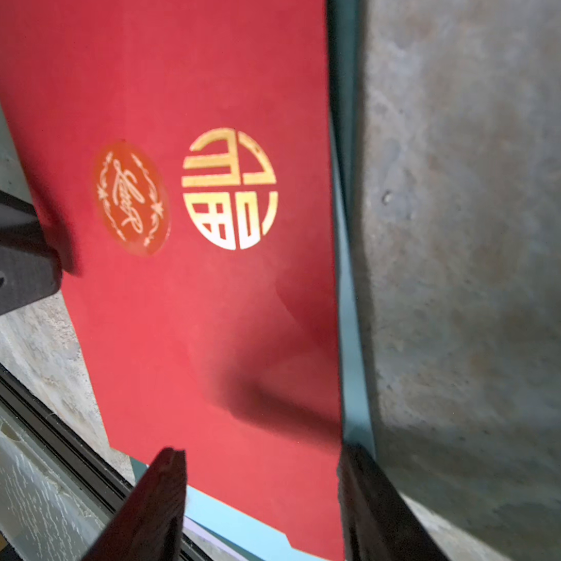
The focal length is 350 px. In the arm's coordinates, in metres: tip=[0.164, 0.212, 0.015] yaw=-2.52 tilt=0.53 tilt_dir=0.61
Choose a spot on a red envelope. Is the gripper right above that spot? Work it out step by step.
Red envelope: pixel (159, 67)
Spot straight below the gripper: (279, 430)
Gap right in the image ~ -0.035 m
Gap up in the image ~ 0.090 m
Image right, in the arm's axes = (cos(yaw), sin(yaw)) = (cos(-2.52), sin(-2.52)) = (-0.813, -0.582)
Image up, in the arm's axes = (-sin(yaw), cos(yaw)) = (0.582, -0.813)
Move = gap right * image right + gap up * image up = -0.035 * (-0.813, -0.582) + 0.090 * (0.582, -0.813) = (0.081, -0.053) m
New position = tip + move = (0.164, 0.212) + (0.081, -0.053) = (0.245, 0.159) m
Distance to move = sqrt(0.081**2 + (-0.053)**2) = 0.097 m
Lined up (within 0.02 m)? 0.097 >= 0.02, so no
